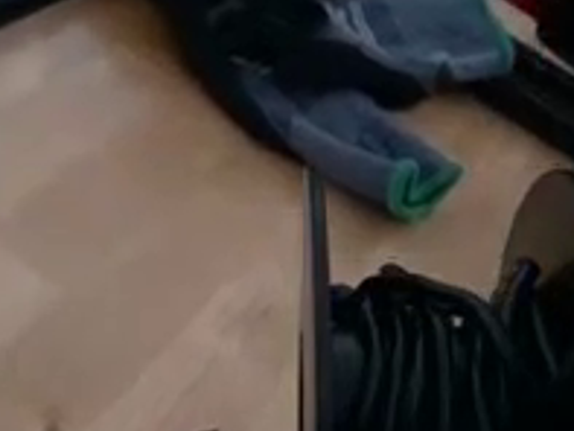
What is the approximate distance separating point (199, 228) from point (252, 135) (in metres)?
0.089

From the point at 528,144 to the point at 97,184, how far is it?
0.309 meters

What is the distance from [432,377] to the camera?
0.540 feet

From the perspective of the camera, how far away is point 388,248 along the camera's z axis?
1.533 ft

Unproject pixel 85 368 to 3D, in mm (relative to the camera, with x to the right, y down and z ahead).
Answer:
(-73, 55, 334)

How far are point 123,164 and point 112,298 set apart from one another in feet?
0.282

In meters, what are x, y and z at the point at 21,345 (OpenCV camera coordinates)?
(-0.095, 0.046, 0.330)

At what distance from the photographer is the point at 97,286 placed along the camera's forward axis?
0.367m

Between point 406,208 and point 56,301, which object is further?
point 406,208

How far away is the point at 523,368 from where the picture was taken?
0.170 meters

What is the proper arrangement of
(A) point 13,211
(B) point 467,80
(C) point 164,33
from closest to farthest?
(A) point 13,211 → (C) point 164,33 → (B) point 467,80

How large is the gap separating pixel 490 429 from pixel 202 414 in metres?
0.194

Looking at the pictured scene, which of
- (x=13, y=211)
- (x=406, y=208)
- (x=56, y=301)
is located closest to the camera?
(x=56, y=301)

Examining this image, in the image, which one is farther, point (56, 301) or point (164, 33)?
point (164, 33)

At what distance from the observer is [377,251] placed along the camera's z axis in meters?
0.461

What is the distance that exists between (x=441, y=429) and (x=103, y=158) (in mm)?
297

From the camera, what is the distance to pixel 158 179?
434 millimetres

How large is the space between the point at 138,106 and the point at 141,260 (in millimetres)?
108

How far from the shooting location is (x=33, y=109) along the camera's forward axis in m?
0.433

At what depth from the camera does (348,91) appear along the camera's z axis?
51.7 cm

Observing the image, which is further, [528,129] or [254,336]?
[528,129]

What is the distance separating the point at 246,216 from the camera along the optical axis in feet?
1.445

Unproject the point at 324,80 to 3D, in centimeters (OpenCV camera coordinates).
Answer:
(1.9, -7.0, 51.1)
